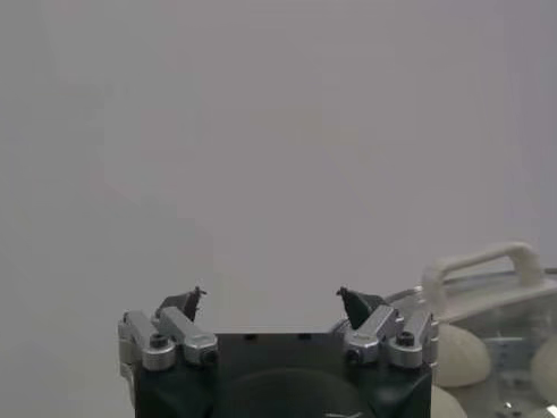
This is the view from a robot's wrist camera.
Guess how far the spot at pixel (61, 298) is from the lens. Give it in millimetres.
600
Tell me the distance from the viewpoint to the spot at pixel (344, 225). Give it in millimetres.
629
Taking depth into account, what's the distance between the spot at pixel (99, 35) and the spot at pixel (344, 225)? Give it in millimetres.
502
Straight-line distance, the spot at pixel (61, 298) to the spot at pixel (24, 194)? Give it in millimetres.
183
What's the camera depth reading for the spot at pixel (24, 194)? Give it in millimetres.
583
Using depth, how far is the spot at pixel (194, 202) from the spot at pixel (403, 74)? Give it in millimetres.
399
